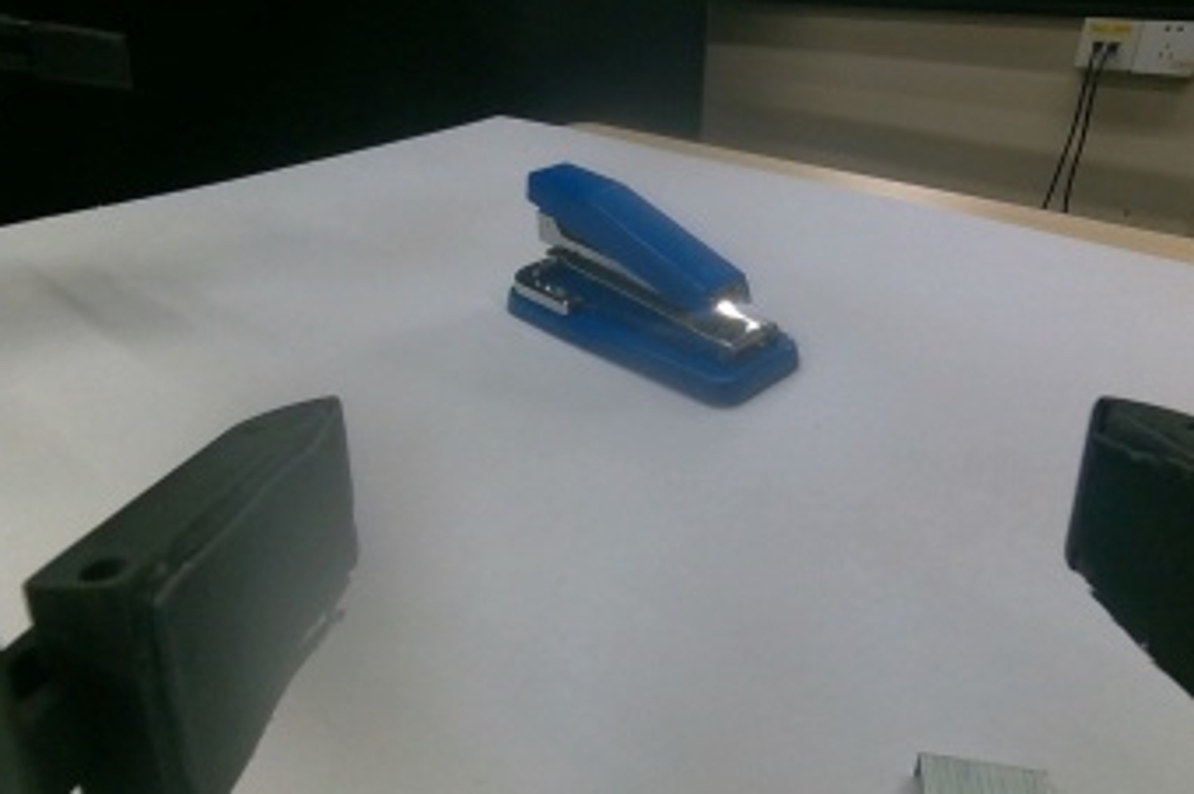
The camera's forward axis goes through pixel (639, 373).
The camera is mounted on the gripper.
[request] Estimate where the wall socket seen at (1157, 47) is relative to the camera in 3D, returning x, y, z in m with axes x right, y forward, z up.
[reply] 0.826, 1.204, 0.521
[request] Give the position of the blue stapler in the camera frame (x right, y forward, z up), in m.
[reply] -0.003, 0.306, 0.033
